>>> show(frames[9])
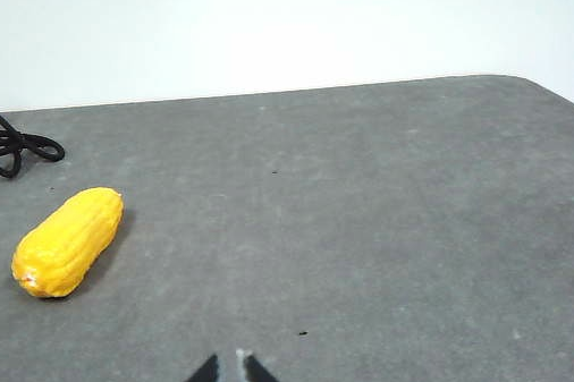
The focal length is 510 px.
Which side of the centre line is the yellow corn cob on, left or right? Left.
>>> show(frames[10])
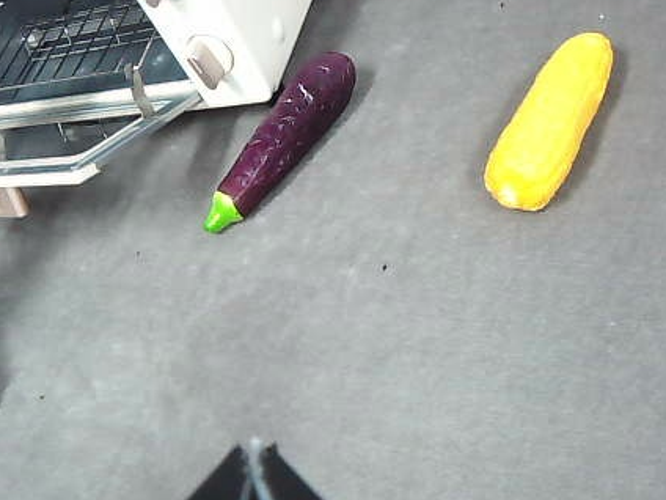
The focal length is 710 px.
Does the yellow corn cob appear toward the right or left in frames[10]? Right.
